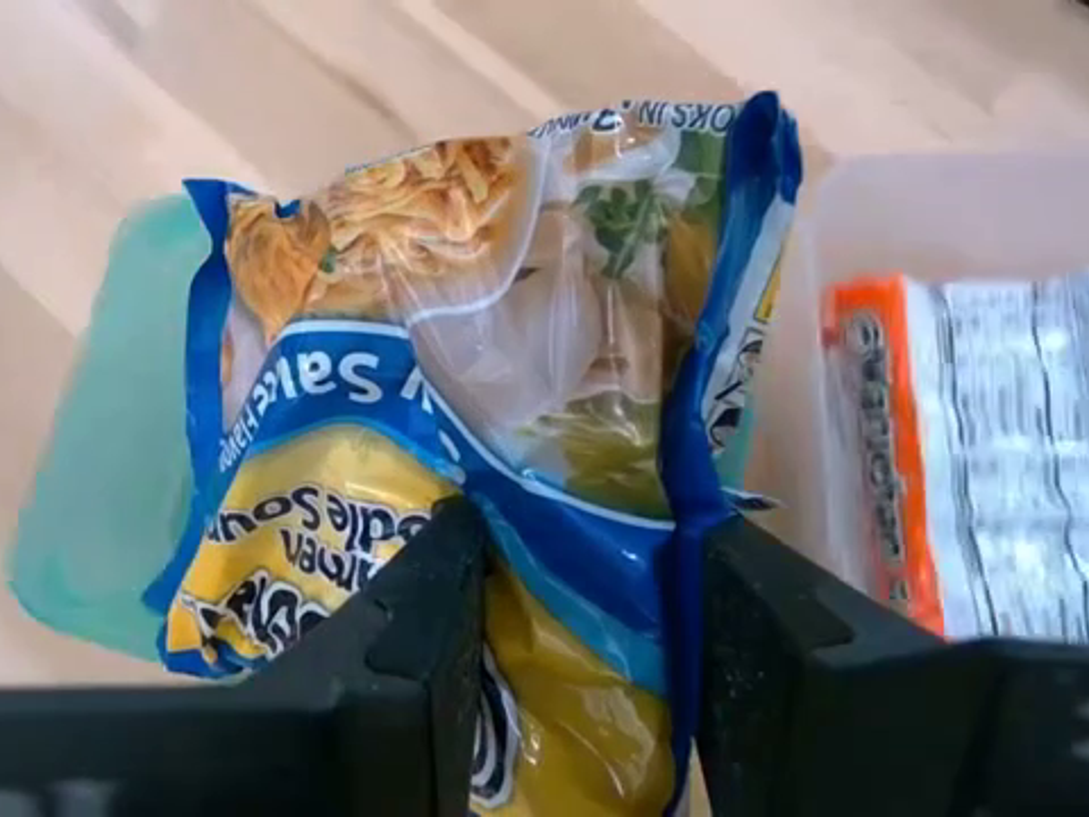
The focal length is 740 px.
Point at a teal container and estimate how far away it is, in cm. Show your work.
Position in the image: (98, 529)
Endpoints: (76, 637), (167, 199)
Size in the image = sqrt((167 - 76)^2 + (637 - 199)^2) = 447 px
Actual size ≈ 16.5 cm
Depth = focal length * actual size / size in the image = 740 * 16.5 / 447 = 27.3 cm
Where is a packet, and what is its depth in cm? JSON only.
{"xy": [473, 318], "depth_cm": 10.0}
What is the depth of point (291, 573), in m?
0.116
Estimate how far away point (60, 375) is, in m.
0.275
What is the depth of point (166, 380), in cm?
27.1
